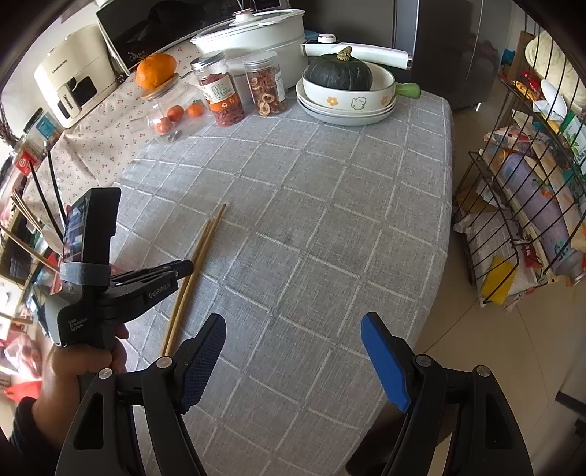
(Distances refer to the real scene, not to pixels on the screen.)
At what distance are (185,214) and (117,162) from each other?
491 mm

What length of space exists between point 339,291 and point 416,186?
0.576ft

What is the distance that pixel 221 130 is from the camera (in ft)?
1.16

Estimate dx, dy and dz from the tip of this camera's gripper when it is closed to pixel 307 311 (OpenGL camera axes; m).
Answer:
(0.012, -0.019, -0.097)

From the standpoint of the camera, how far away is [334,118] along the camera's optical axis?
11.46 inches

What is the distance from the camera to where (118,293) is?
0.408ft

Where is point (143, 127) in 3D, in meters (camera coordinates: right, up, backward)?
(-0.292, 0.252, -0.308)

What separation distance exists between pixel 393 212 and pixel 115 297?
0.946ft

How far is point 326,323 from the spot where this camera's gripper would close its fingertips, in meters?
0.10

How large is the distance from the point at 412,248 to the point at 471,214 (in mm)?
309

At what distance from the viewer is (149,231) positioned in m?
0.29

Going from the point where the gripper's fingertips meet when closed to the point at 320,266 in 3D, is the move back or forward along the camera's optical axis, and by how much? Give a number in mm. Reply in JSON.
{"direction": "forward", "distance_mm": 113}

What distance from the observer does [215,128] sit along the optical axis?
36.1 centimetres

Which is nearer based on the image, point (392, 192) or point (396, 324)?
point (396, 324)

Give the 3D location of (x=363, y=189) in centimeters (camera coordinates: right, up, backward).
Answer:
(8.8, 8.6, -26.7)

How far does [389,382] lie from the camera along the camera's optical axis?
7.6 cm

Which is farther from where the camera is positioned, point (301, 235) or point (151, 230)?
point (151, 230)

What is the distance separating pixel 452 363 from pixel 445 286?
0.19 metres

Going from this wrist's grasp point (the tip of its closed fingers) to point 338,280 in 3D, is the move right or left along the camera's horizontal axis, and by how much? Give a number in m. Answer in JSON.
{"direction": "right", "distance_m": 0.045}

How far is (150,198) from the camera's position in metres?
0.32

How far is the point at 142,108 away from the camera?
1.416 feet

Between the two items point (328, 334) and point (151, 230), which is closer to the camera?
point (328, 334)

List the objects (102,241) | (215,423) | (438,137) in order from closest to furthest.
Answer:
(102,241) < (215,423) < (438,137)

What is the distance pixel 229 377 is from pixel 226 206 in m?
0.21

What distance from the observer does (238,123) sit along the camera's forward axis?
354mm

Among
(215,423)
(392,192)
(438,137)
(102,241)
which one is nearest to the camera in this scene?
(102,241)

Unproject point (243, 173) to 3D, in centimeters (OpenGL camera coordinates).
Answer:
(-7.4, 12.2, -30.4)
